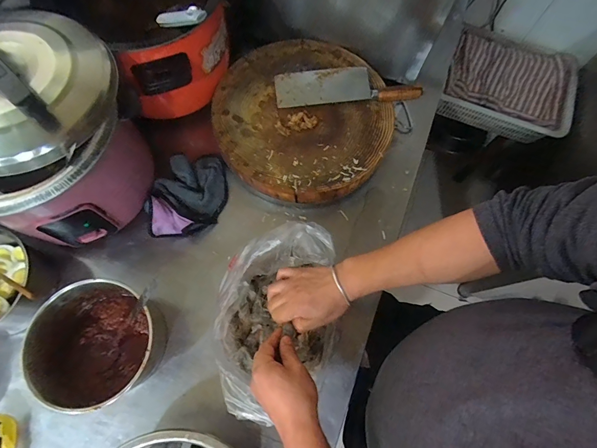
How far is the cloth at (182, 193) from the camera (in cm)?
69.1
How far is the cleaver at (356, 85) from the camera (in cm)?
74.1
